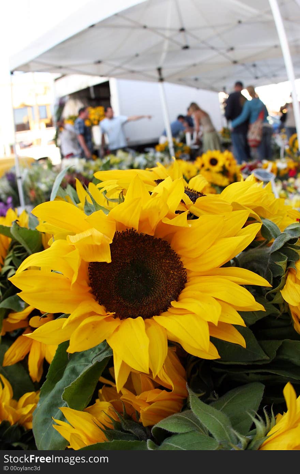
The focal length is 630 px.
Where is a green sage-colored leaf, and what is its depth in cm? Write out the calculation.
Location: (55, 392)
Endpoints: (38, 449), (77, 352)
Span in pixels = sqrt((77 - 38)^2 + (449 - 352)^2) = 105 px
Real span: about 7.7 cm
Distance from the camera = focal length * real span / span in pixels = 630 * 7.7 / 105 = 46.2 cm
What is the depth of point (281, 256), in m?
0.463
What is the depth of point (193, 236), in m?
0.454
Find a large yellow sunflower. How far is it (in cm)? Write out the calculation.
Location: (140, 279)
Endpoints: (12, 280), (266, 280)
Span in pixels = 266 - 12 = 254 px
Real span: about 17.8 cm
Distance from the camera = focal length * real span / span in pixels = 630 * 17.8 / 254 = 44.1 cm
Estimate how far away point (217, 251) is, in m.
0.447
